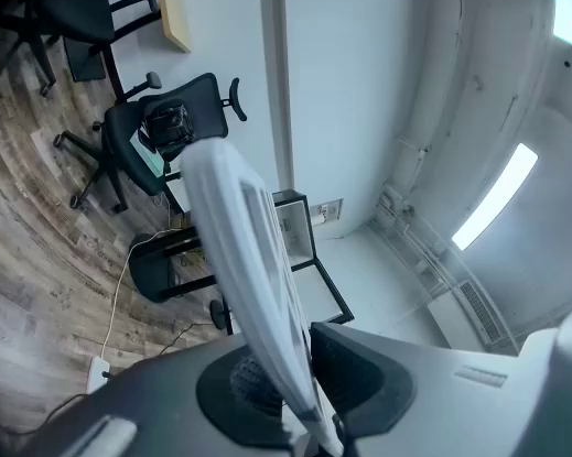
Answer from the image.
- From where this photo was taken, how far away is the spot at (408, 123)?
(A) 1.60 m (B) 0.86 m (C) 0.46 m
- (A) 1.60 m
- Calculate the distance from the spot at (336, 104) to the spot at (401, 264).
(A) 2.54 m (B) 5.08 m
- (A) 2.54 m
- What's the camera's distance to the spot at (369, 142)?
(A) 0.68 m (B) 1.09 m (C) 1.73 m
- (C) 1.73 m
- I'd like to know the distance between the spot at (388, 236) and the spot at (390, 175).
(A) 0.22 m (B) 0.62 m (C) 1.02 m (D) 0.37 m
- (C) 1.02 m
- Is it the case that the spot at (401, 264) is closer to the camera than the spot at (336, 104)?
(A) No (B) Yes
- (A) No
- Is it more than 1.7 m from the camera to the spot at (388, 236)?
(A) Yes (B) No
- (A) Yes
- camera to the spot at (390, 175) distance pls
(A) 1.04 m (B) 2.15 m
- (B) 2.15 m
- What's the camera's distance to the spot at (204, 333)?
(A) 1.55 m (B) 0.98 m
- (A) 1.55 m
